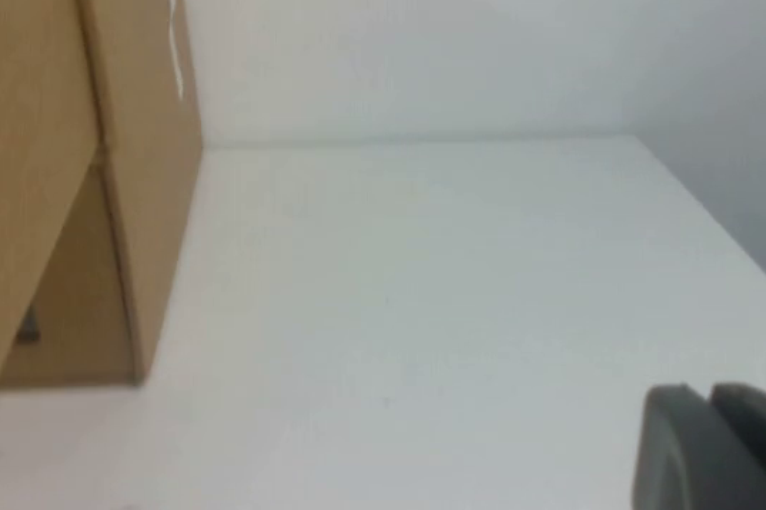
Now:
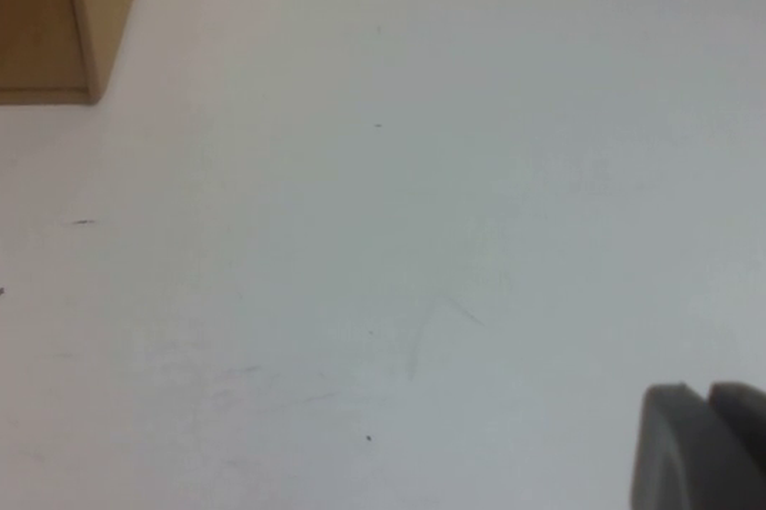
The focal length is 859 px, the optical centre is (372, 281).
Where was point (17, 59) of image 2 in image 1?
[76, 353]
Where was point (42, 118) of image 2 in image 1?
[95, 403]
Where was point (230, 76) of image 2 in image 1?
[257, 350]
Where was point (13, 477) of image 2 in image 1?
out of view
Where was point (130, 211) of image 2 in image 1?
[171, 498]
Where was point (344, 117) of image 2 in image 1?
[357, 390]
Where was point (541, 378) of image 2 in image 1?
out of view
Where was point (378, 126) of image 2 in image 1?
[387, 398]
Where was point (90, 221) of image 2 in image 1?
out of view
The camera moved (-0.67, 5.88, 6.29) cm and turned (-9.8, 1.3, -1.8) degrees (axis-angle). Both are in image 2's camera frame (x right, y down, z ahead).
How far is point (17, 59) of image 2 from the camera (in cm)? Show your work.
Match in image 1: (76, 353)
Lens distortion: small
Corrected for the turn = (76, 353) rotated by (9.8, -1.3, 1.8) degrees = (54, 196)
Disparity in y = 196 - 59 = 137 px
Pixels from centre = 196 - 281 = -85 px
Depth = (focal length × move down - pixels from centre × move ahead) / disparity = (859 × 5.88 - (-85) × 6.29) / 137 = (5050.92 - (-534.65)) / 137 = 5585.57 / 137 = 40.8 cm
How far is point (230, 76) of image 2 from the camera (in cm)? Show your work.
Match in image 1: (257, 350)
Lens distortion: small
Corrected for the turn = (257, 350) rotated by (9.8, -1.3, 1.8) degrees = (237, 199)
Disparity in y = 199 - 76 = 123 px
Pixels from centre = 199 - 281 = -82 px
Depth = (focal length × move down - pixels from centre × move ahead) / disparity = (859 × 5.88 - (-82) × 6.29) / 123 = (5050.92 - (-515.78)) / 123 = 5566.7 / 123 = 45.3 cm
